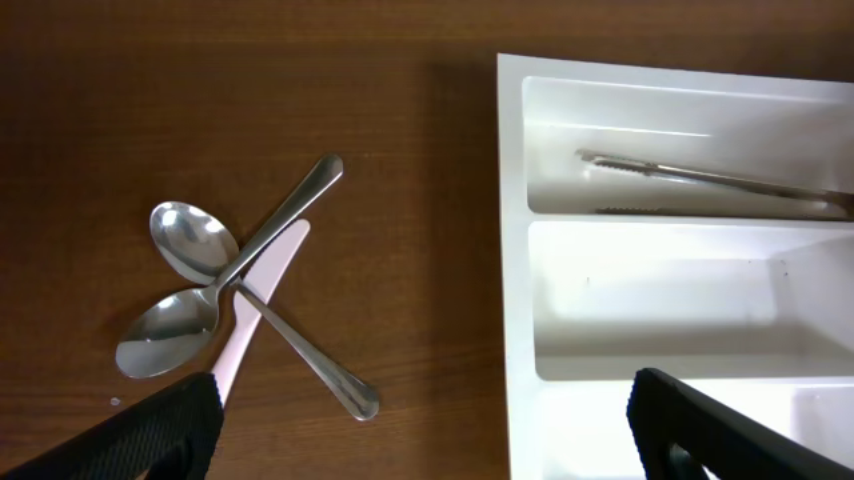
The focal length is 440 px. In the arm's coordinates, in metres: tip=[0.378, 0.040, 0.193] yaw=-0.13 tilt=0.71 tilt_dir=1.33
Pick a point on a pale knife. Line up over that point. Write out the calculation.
Pale knife: at (278, 258)
Where the gripper would land: (398, 365)
Gap right in the picture ≈ -0.084 m
Gap up in the picture ≈ 0.070 m
Picture right, in the arm's axes = (cos(yaw), sin(yaw)) = (cos(-0.13), sin(-0.13)) = (0.992, -0.130)
Picture up, in the arm's axes = (-sin(yaw), cos(yaw)) = (0.130, 0.992)
Move = gap right × picture right + gap up × picture up = -0.084 × (0.992, -0.130) + 0.070 × (0.130, 0.992) = (-0.074, 0.080) m
New position = tip + move = (0.378, 0.040) + (-0.074, 0.080) = (0.304, 0.120) m
Distance to move = √((-0.074)² + 0.080²) = 0.109 m
Lined up before moving (within 0.02 m)? 0.109 ≥ 0.02, so no
